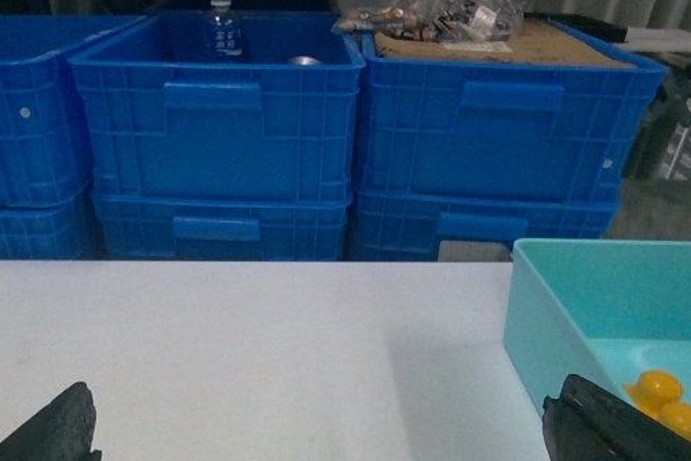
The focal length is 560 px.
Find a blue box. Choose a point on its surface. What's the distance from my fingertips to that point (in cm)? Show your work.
Where the fingertips would meet: at (328, 389), depth ≈ 10.0 cm
Blue box: at (185, 125), depth ≈ 61.0 cm
Ahead = object depth - fingertip depth = 61.0 - 10.0 = 51.0 cm
Right of the fingertips ≈ -11.3 cm
Down from the fingertips ≈ -17.4 cm
Distance = √(ahead² + right² + down²) = √(51.0² + (-11.3)² + (-17.4)²) = 55.1 cm
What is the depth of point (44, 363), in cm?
48.6
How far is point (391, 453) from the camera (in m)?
0.400
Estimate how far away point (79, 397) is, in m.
0.094
